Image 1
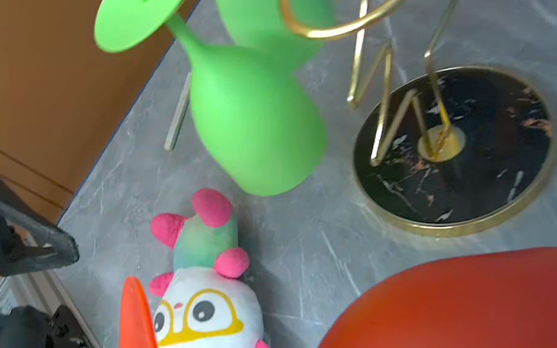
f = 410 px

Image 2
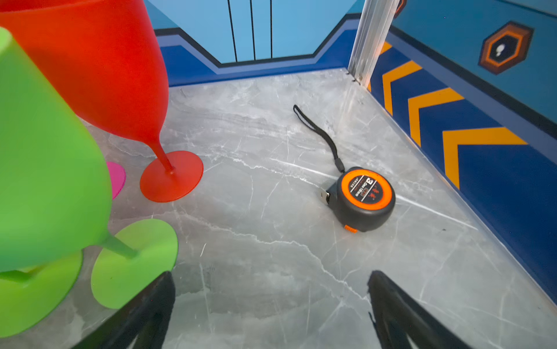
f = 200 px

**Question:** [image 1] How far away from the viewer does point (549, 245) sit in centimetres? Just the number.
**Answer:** 37.9

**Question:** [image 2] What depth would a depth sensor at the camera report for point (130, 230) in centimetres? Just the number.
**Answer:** 20.2

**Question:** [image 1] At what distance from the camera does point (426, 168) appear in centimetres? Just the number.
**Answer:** 42.3

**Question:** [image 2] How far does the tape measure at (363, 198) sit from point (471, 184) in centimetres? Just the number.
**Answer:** 20.2

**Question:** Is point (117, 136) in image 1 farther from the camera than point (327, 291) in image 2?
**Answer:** yes

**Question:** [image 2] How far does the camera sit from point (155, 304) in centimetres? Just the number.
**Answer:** 8.0

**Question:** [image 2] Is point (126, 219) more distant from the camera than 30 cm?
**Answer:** no

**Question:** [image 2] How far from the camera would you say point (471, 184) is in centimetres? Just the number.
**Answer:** 26.3

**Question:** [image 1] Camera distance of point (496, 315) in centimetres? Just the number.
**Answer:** 13.4

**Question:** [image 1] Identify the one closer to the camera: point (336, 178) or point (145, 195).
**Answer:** point (336, 178)

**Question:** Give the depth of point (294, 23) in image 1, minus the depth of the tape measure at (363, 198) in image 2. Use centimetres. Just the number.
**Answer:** -2.5

